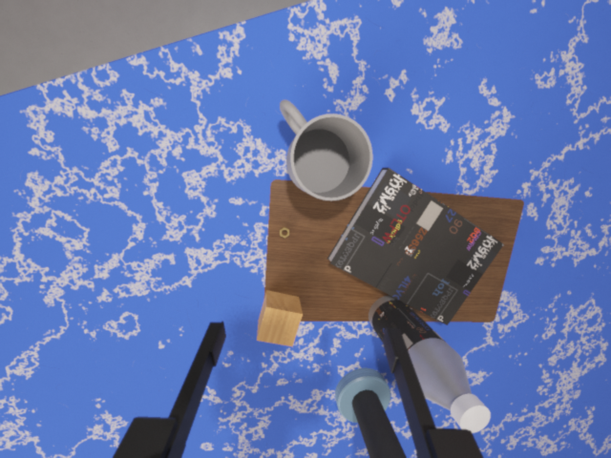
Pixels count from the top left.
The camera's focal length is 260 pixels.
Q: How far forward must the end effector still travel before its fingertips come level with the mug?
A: 9.8 inches
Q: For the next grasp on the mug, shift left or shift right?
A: Right
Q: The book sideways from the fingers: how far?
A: 5.9 inches right
